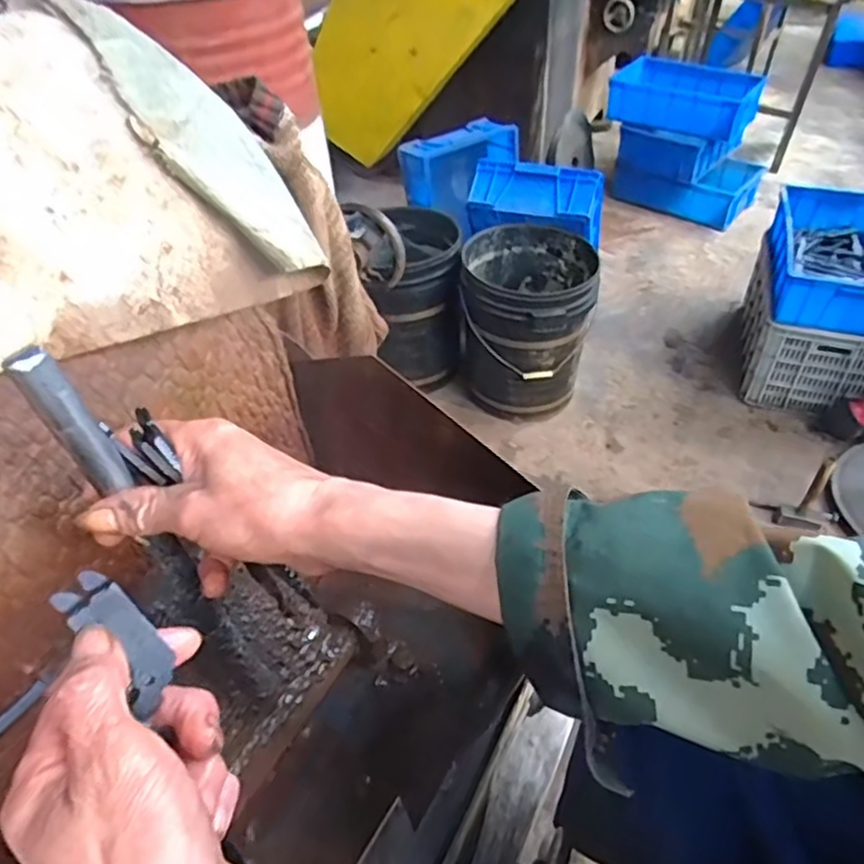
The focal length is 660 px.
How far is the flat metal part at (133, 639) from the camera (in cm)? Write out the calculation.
Edges: (77, 579), (162, 696)
Actual size ≈ 5.8 cm
Size in pixels = √((162 - 77)² + (696 - 579)²) = 145 px
Distance from the camera = focal length × actual size / size in pixels = 660 × 5.8 / 145 = 26.4 cm
